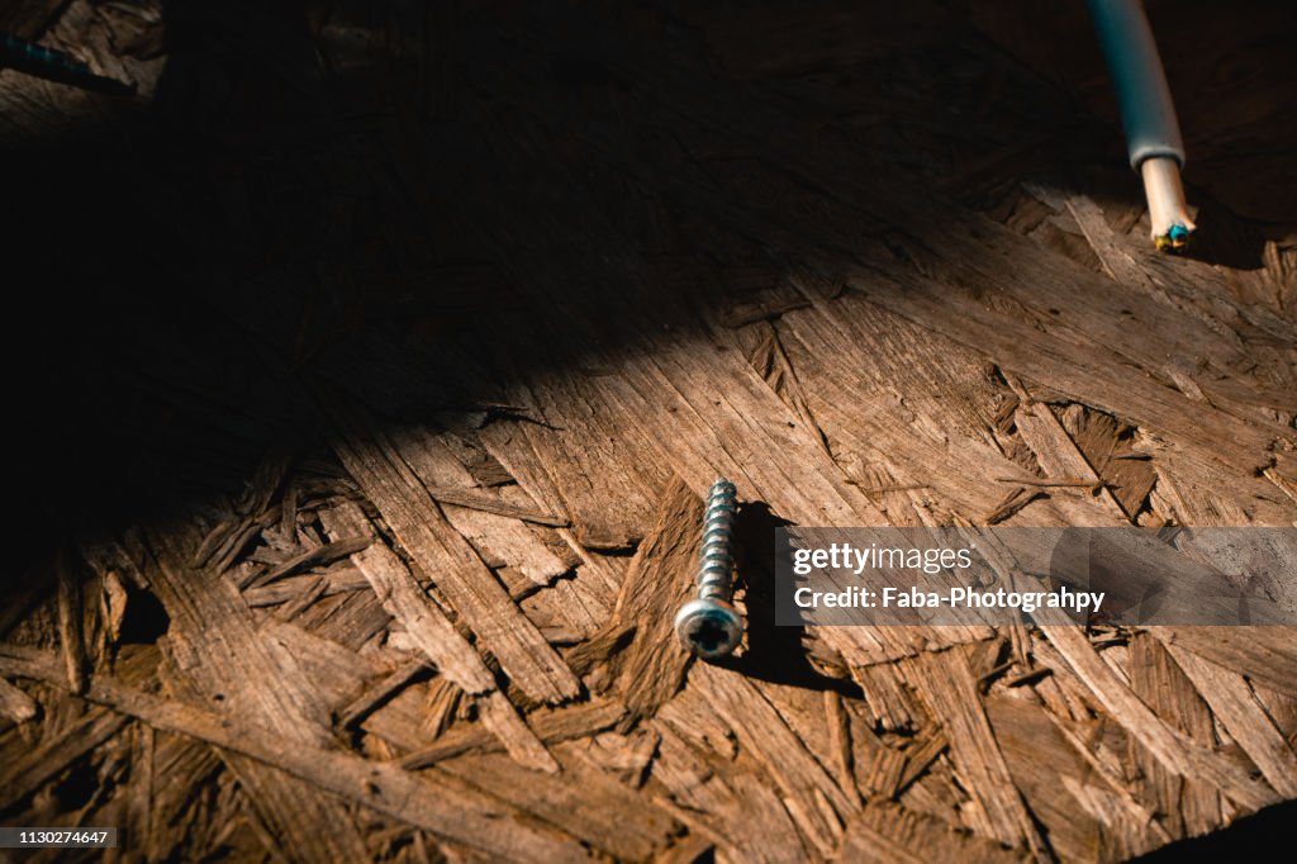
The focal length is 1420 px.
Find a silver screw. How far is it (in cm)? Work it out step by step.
Location: (713, 583)
Edge pixels: (706, 658), (723, 478)
Apparent size = √((723 − 706)² + (658 − 478)²) = 181 px
Physical size ≈ 2.4 cm
Depth = focal length × physical size ÷ apparent size = 1420 × 2.4 ÷ 181 = 18.8 cm
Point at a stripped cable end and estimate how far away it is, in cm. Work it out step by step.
Location: (1167, 204)
Edge pixels: (1157, 157), (1176, 251)
Apparent size = √((1176 − 1157)² + (251 − 157)²) = 96 px
Physical size ≈ 1.6 cm
Depth = focal length × physical size ÷ apparent size = 1420 × 1.6 ÷ 96 = 23.7 cm
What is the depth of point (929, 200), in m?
0.251
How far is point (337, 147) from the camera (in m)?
0.253
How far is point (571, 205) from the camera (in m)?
0.249
